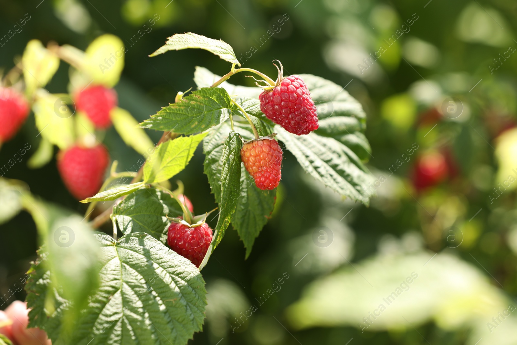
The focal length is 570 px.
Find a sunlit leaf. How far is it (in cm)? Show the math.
Location: (199, 44)
Opposite edges: (166, 42), (235, 53)
Span in the image = sqrt((235 - 166)^2 + (53 - 42)^2) = 70 px
Actual span ≈ 2.5 cm
Depth = focal length * actual span / span in the image = 570 * 2.5 / 70 = 20.4 cm
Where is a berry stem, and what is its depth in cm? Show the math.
Location: (242, 70)
Opposite edges: (213, 83), (273, 80)
Span in the image = sqrt((273 - 213)^2 + (83 - 80)^2) = 60 px
Actual span ≈ 2.3 cm
Depth = focal length * actual span / span in the image = 570 * 2.3 / 60 = 21.9 cm
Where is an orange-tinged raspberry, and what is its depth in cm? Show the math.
Location: (263, 162)
Opposite edges: (256, 139), (271, 188)
Span in the image = sqrt((271 - 256)^2 + (188 - 139)^2) = 51 px
Actual span ≈ 1.9 cm
Depth = focal length * actual span / span in the image = 570 * 1.9 / 51 = 21.2 cm
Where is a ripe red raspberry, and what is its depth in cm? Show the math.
Location: (290, 105)
Opposite edges: (273, 88), (314, 130)
Span in the image = sqrt((314 - 273)^2 + (130 - 88)^2) = 59 px
Actual span ≈ 2.2 cm
Depth = focal length * actual span / span in the image = 570 * 2.2 / 59 = 21.3 cm
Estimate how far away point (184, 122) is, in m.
0.214
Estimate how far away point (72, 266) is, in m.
0.171
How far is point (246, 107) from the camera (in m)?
0.231
